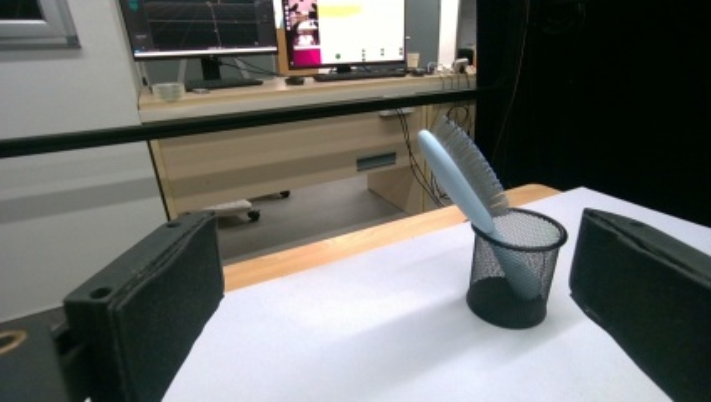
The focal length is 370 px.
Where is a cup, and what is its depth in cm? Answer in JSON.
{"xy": [534, 235], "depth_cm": 38.6}
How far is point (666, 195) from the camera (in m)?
1.220
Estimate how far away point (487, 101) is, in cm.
151.1
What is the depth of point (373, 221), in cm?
195.5
